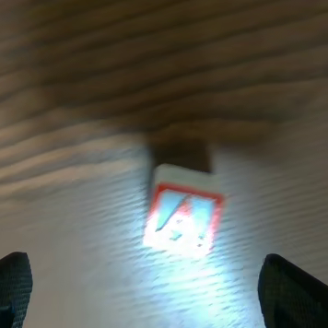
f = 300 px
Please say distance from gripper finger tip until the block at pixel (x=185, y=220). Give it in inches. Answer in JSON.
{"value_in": 1.5}
